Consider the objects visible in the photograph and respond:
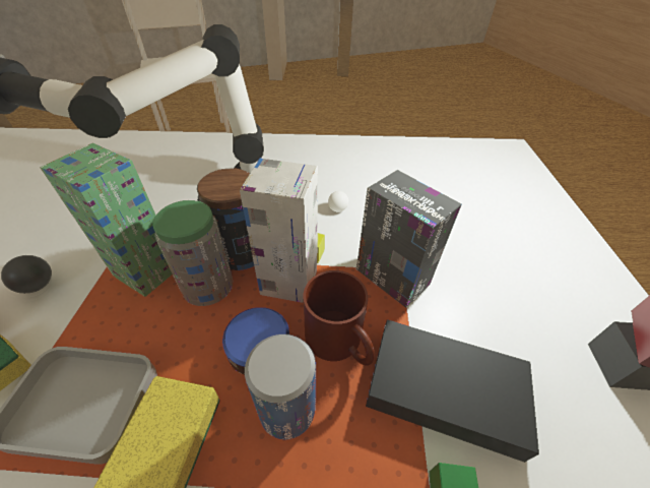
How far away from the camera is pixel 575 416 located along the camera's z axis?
1.332 ft

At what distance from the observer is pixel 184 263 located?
428 millimetres

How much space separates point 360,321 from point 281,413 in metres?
0.14

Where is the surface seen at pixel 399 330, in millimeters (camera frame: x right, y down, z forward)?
(97, 113, 440)

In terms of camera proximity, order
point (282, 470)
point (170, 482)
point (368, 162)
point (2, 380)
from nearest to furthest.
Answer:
point (170, 482) < point (282, 470) < point (2, 380) < point (368, 162)

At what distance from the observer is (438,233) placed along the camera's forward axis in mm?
415

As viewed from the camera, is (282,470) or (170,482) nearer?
(170,482)

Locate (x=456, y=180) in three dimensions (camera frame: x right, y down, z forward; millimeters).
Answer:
(287, -139, 741)

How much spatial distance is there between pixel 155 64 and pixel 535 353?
66.0 cm

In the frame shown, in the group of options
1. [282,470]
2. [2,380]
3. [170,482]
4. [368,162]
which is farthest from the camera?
[368,162]

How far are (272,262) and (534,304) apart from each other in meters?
0.40

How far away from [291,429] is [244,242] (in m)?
0.26

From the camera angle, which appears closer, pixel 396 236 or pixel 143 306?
pixel 396 236

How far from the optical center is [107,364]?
435 millimetres

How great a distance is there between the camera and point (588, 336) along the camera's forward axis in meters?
0.48

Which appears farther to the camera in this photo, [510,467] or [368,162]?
[368,162]

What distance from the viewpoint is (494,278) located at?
0.55 m

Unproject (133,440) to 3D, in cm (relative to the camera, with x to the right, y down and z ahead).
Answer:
(-19.6, 20.1, 34.7)

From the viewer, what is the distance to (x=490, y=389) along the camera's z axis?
0.39 metres

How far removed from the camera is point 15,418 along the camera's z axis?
38.8 cm

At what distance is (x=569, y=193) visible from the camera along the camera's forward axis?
1.99 meters

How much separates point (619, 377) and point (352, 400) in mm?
329

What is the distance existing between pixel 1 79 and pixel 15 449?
455 millimetres
